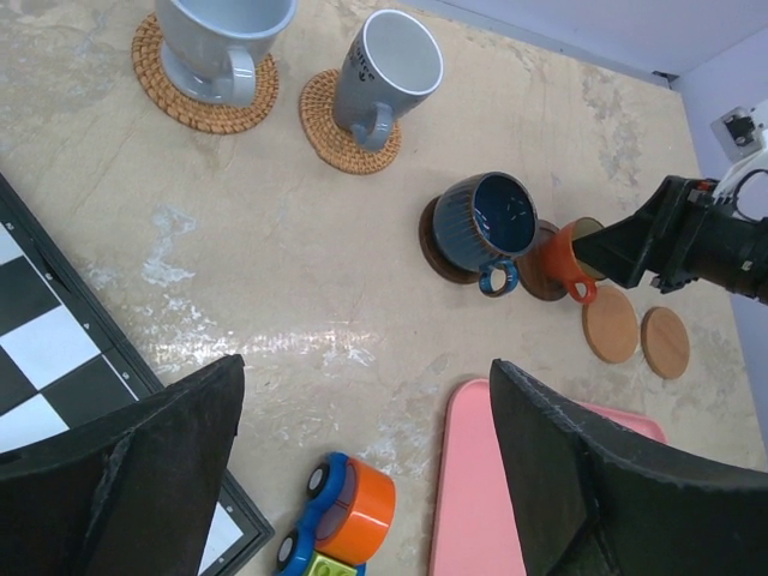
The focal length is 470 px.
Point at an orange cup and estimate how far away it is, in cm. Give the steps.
Pixel: (561, 267)
Opposite edges: (570, 224), (572, 297)
Apparent size = √((572 − 570)² + (297 − 224)²) = 73 px
True size ≈ 7.5 cm
Depth = focal length × true size / apparent size = 470 × 7.5 / 73 = 48.3 cm
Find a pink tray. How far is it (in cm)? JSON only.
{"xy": [475, 540], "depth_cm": 39.9}
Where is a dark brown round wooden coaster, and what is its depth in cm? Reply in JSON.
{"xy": [451, 273], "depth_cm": 43.5}
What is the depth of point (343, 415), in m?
0.366
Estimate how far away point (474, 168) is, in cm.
48.6
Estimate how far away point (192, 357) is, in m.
0.321
